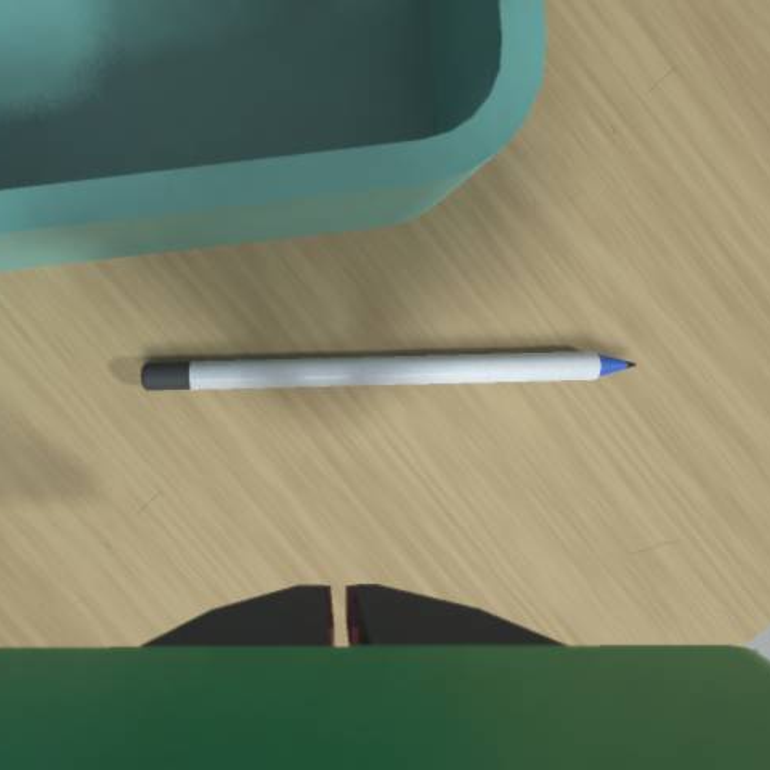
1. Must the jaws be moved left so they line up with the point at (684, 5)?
no
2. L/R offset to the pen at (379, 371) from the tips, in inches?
0.5in to the right
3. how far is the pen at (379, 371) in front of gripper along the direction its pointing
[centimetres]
4.0cm
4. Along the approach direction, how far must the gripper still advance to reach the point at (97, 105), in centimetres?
4.4cm
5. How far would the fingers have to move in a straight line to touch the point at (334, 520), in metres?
0.048m
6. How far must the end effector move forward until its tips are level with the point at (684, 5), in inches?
1.8in
